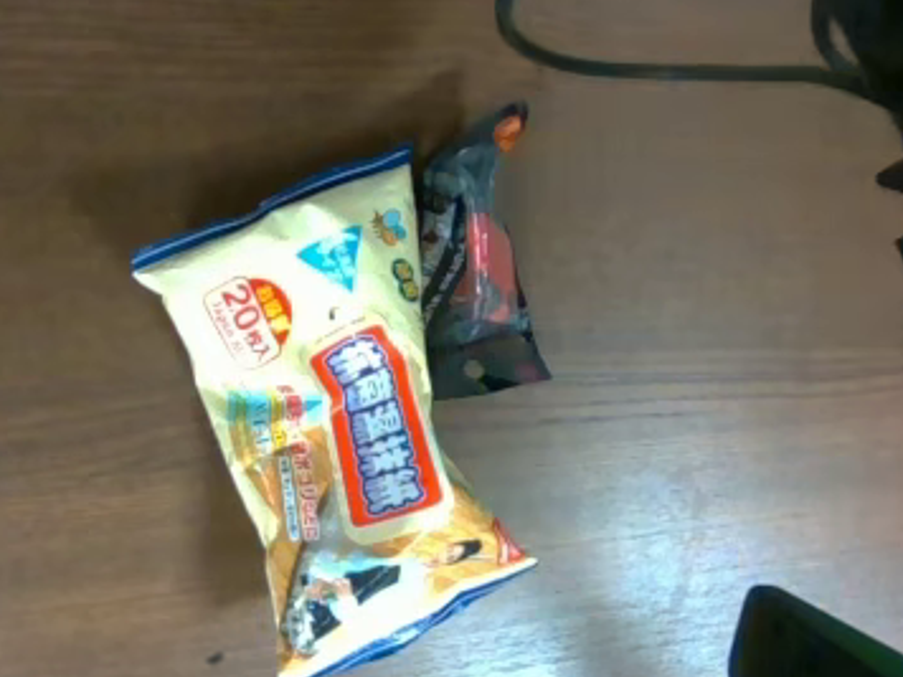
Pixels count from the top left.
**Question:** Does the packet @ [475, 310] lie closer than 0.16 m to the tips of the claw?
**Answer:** nope

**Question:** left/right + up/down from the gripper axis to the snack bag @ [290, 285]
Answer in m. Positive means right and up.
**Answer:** (-0.019, -0.061)

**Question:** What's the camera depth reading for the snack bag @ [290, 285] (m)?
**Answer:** 0.358

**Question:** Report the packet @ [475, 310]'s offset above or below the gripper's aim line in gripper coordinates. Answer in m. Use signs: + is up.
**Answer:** -0.079

